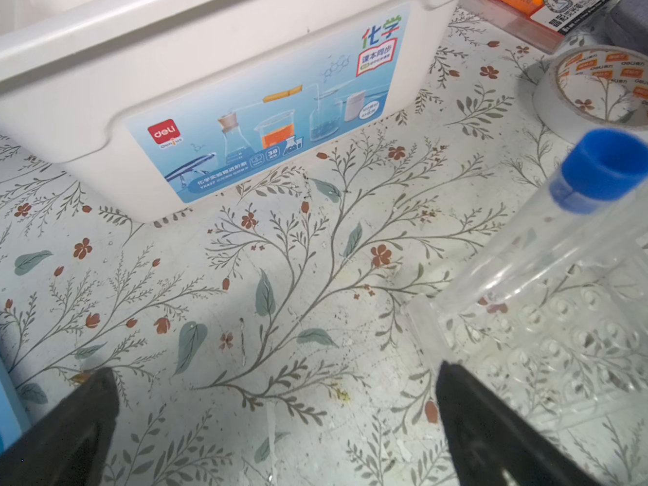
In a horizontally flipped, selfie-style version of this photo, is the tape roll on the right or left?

Left

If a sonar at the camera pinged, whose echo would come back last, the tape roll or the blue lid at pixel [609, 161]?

The tape roll

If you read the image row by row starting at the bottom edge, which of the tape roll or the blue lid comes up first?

The blue lid

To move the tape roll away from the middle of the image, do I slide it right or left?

Right

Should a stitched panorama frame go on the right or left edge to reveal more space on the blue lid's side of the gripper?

Right

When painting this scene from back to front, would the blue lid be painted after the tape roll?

Yes

